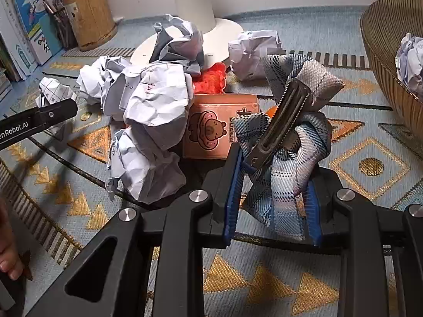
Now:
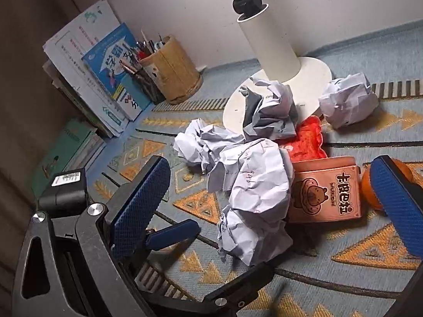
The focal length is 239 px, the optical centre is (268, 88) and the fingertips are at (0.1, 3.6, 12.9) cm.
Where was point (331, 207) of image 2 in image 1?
[228, 143]
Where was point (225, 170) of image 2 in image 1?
[125, 83]
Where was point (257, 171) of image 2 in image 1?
[157, 84]
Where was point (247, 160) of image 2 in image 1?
[149, 72]
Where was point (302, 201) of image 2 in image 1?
[199, 135]
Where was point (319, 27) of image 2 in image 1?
out of view
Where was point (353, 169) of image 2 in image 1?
[255, 107]
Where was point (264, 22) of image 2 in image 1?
out of view
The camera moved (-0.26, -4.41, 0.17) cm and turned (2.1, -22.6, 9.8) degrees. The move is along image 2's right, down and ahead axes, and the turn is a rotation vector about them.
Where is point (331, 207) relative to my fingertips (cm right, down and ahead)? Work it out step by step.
Match in image 1: (228, 143)
Lens distortion: too large to triangulate
Depth ≈ 15.4 cm
Right of the camera ≈ 4.6 cm
Down from the camera ≈ 8.7 cm
Offset = (right, down, depth) − fingertips = (4.6, 8.7, 15.4) − (0.1, 3.6, 12.9) = (4.5, 5.1, 2.5) cm
Between the fingers? no
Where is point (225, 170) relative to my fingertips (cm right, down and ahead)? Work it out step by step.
Match in image 1: (125, 83)
Lens distortion: large, but it has little effect on this depth
Corrected for the turn = (125, 83) rotated by (-2.1, 22.6, -9.8) degrees = (234, 106)
Disparity in y = 106 − 170 = -64 px
Pixels from centre = 106 − 88 = 18 px
Depth = (focal length × move down − pixels from centre × move ahead) ÷ disparity = (239 × (-4.41) − 18 × 0.17) ÷ (-64) = (-1053.99 − 3.06) ÷ (-64) = -1057.05 ÷ (-64) = 16.5 cm
Right of the camera ≈ -3.1 cm
Down from the camera ≈ 6.0 cm
Offset = (right, down, depth) − fingertips = (-3.1, 6.0, 16.5) − (0.1, 3.6, 12.9) = (-3.2, 2.4, 3.6) cm
Between the fingers? no
